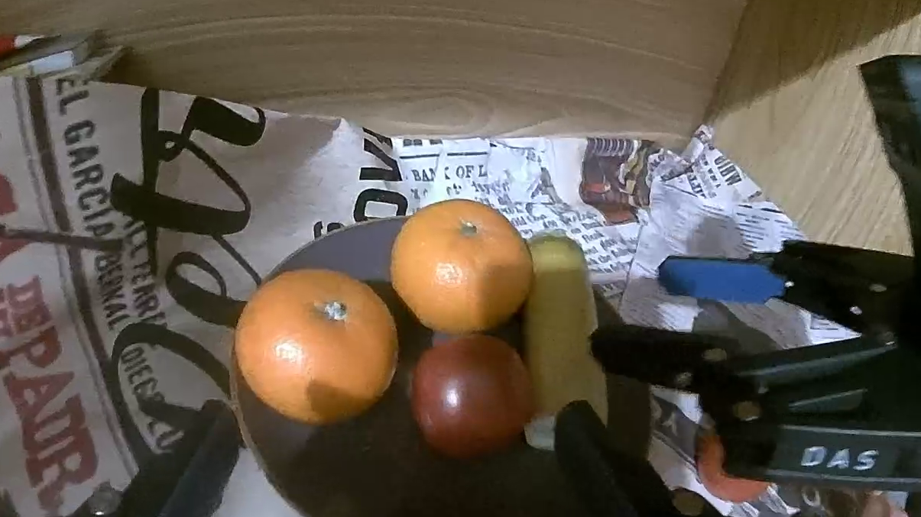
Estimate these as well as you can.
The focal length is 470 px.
Prompt: How far does the camera sit from the dark red apple (centimetres)? Round it.
Response: I'd say 16 centimeters.

Prompt: 8.6 centimeters of clearance, enough for the dark red apple? True or false?
Response: True.

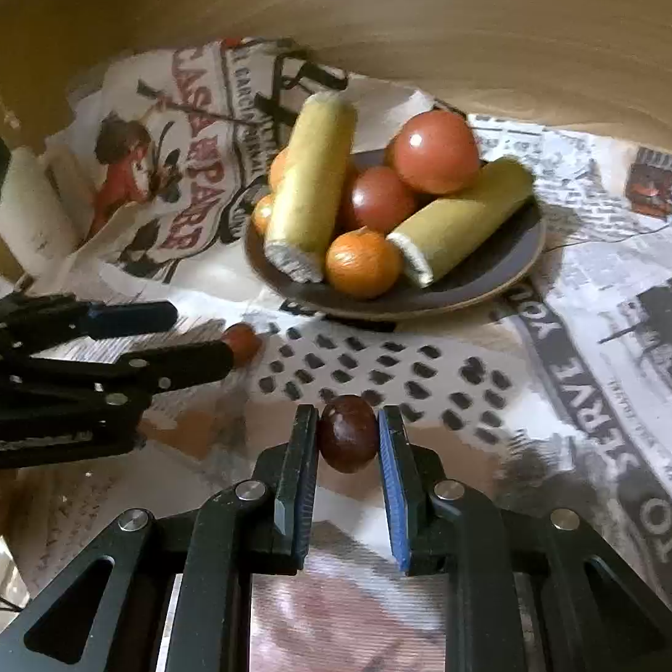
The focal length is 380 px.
Prompt: How far does the camera sit from the small orange seen at [362, 261] (centimetres)? Round it.
Response: I'd say 18 centimeters.

Prompt: 7.2 centimeters of clearance, enough for the small orange seen at [362, 261]? True or false?
Response: True.

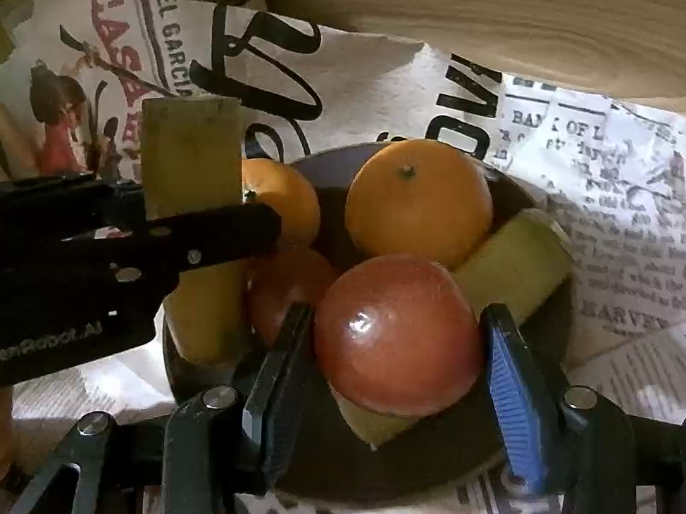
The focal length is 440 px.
Prompt: How far does the camera sit from the tomato seen at [398, 345] (centimetres)? Round it.
Response: I'd say 10 centimeters.

Prompt: 2.4 centimeters of clearance, enough for the tomato seen at [398, 345]? True or false?
Response: False.

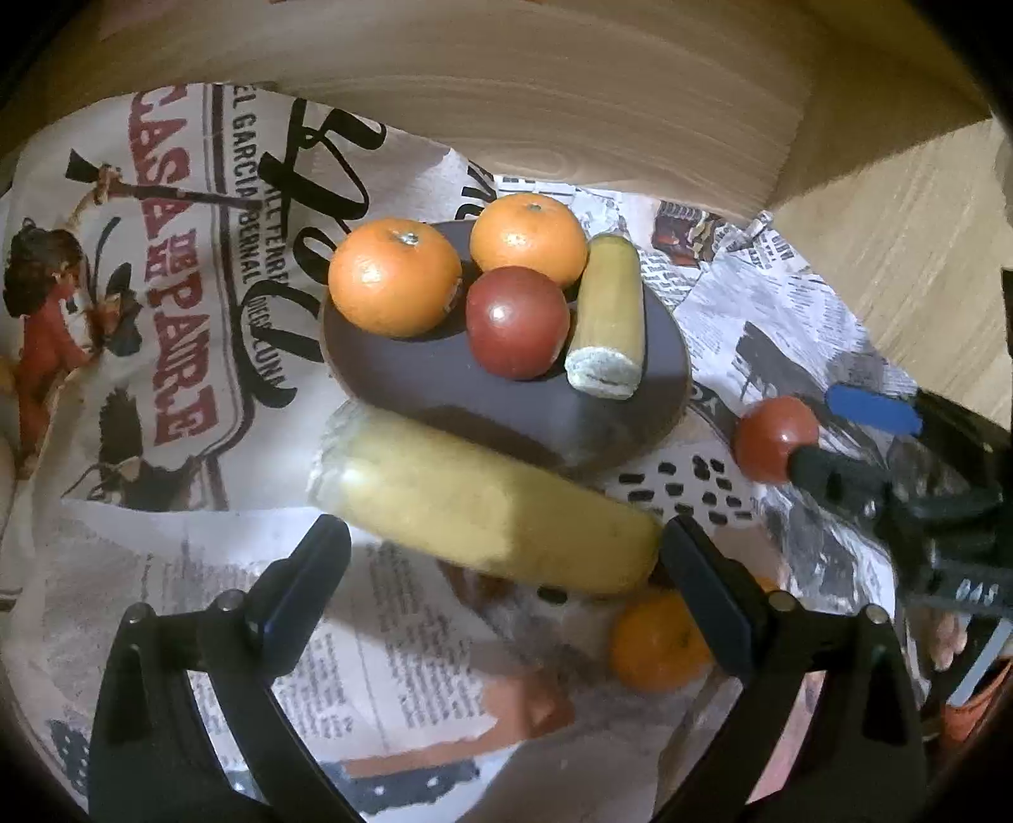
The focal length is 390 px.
Prompt: How far does the camera sit from the plate (centimetres)? Round it.
Response: I'd say 17 centimeters.

